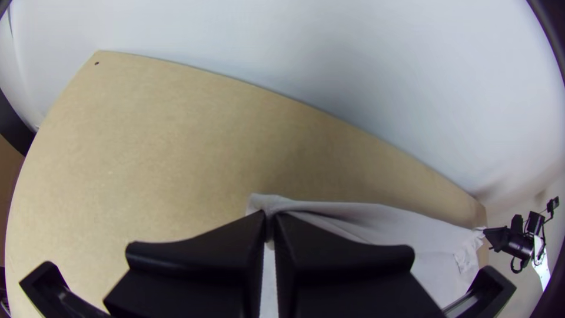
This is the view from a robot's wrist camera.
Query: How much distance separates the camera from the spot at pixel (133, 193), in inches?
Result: About 5.5 in
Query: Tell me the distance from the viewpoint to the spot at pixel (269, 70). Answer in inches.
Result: About 8.8 in
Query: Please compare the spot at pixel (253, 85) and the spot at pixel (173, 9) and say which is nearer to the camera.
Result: The spot at pixel (173, 9)
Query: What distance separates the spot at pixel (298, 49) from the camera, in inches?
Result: About 7.6 in
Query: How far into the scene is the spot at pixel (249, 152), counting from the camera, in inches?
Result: About 7.5 in
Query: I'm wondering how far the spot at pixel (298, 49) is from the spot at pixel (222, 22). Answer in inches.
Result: About 3.3 in
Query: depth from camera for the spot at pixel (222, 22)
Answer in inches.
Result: About 6.6 in
